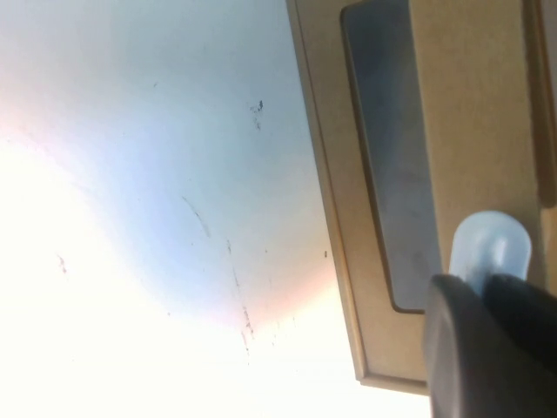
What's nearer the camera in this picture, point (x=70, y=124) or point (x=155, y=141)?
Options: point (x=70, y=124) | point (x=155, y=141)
point (x=70, y=124)

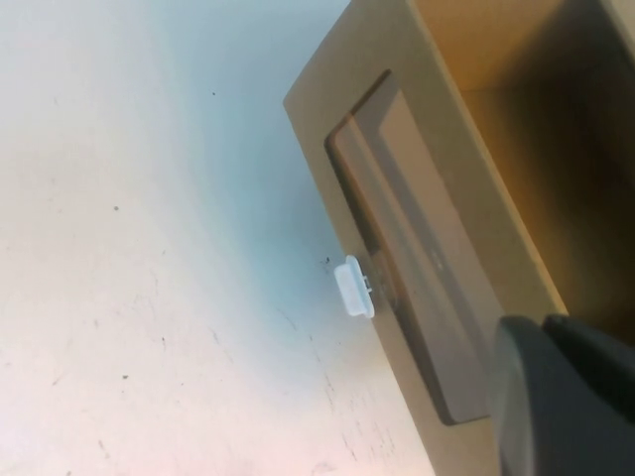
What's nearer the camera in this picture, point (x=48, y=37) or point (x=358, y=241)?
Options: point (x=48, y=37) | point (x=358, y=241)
point (x=358, y=241)

